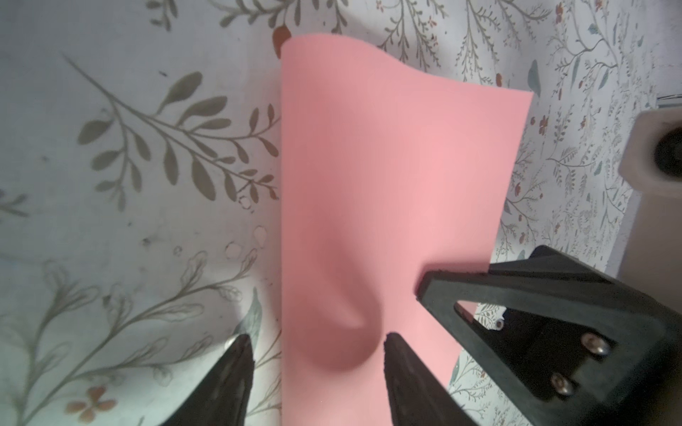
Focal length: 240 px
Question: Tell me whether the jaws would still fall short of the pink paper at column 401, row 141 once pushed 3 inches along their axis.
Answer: no

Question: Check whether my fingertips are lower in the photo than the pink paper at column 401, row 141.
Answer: yes

